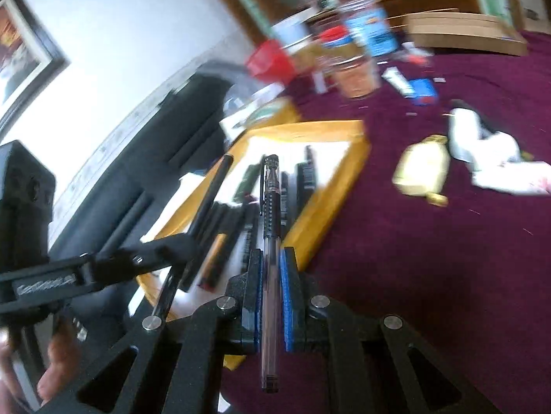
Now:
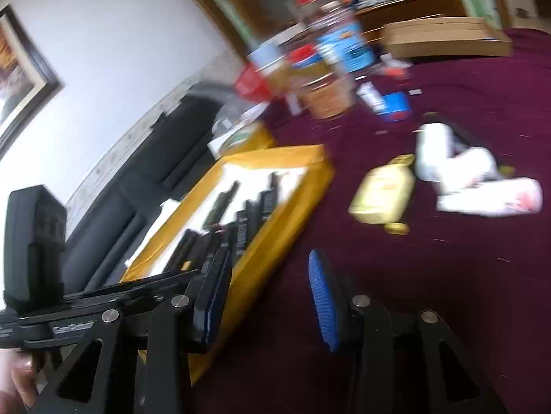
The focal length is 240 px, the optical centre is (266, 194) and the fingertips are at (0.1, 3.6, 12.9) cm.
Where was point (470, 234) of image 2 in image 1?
[500, 208]
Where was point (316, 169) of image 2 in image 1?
[358, 142]
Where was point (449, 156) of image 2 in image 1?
[479, 138]
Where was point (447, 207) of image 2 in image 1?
[480, 183]
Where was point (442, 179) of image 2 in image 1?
[474, 158]
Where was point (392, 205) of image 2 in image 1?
[434, 178]
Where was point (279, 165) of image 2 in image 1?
[314, 138]
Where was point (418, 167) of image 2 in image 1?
[451, 147]
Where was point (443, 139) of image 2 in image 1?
[473, 123]
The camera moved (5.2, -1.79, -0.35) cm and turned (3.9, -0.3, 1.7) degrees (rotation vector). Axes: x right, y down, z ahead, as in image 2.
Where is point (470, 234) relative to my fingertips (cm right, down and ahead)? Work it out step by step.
Match in image 1: (500, 208)
Lens distortion: too large to triangulate
Depth by eye: about 14.8 cm
Right of the camera: about 17.4 cm
Down from the camera: about 3.5 cm
Offset = (right, down, depth) - fingertips = (17.4, 3.5, 14.8) - (0.1, 3.6, 12.9) = (17.3, -0.1, 1.9) cm
Between the fingers? no
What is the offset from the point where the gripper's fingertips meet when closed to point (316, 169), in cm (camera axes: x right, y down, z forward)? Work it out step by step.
Match in image 1: (358, 142)
Lens distortion: too large to triangulate
Depth by eye: about 27.6 cm
Right of the camera = (x - centre x) * depth / focal length = (316 - 266) * 27.6 / 240 = 5.8 cm
Down from the camera = (y - centre y) * depth / focal length = (169 - 194) * 27.6 / 240 = -2.9 cm
Offset = (right, down, depth) - fingertips = (5.8, -2.9, 27.6) - (0.1, 3.6, 12.9) = (5.7, -6.5, 14.7) cm
Between the fingers? no
